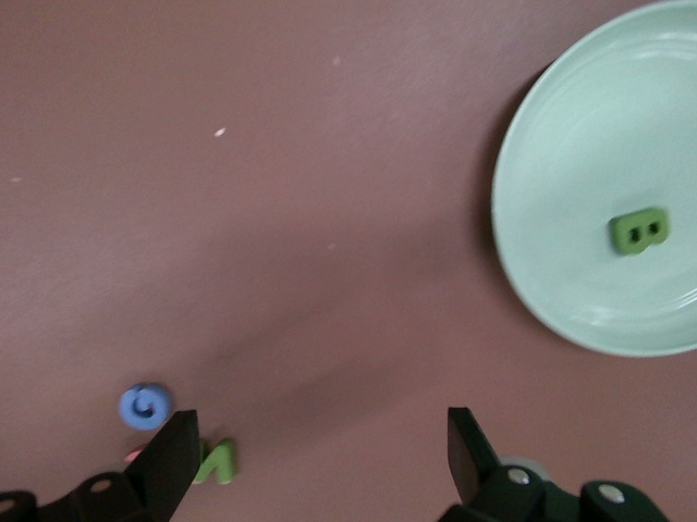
Q: Who's farther from the camera here, the green plate at pixel 545,163 or point 550,425?
A: point 550,425
Q: Range to point 297,227? I need it in centimetres. Roughly is fine. Just the number.
A: 27
Q: Report the depth value at point 39,52. I need it in centimetres. Roughly is fine. Just the number.
A: 25
Q: Estimate depth: point 436,408. I need it in centimetres. Roughly is fine. Just the number.
A: 29
Q: What is the distance between the camera and point 77,299? I need it in centimetres. Roughly is fine. Just the number.
A: 28
Q: Tell me how far into the scene point 218,324 sits, measured from the camera. I need it in centimetres. Roughly is fine. Just the number.
A: 28
Q: Can you tell how far point 317,264 is from the camera? I need it in centimetres. Roughly is fine. Just the number.
A: 27
